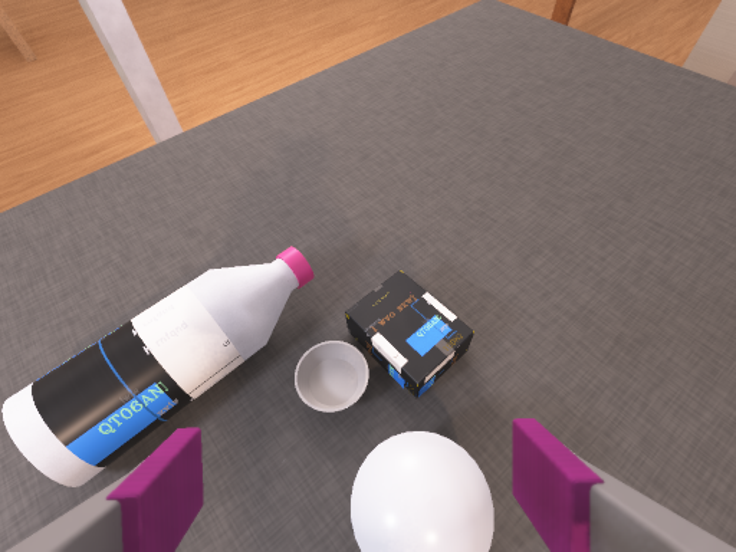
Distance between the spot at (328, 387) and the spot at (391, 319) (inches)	2.6 in
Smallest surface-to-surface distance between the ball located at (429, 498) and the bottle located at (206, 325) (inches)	4.1 in
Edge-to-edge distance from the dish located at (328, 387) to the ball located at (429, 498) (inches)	1.5 in
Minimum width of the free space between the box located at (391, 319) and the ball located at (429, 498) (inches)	1.2 in
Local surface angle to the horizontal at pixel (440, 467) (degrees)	24 degrees
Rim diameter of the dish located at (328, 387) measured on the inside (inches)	1.9 in
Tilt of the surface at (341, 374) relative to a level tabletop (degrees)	0 degrees
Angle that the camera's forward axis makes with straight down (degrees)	36 degrees
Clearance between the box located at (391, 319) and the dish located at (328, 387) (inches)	0.3 in
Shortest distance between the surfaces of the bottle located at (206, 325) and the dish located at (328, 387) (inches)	1.0 in
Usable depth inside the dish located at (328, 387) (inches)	0.5 in
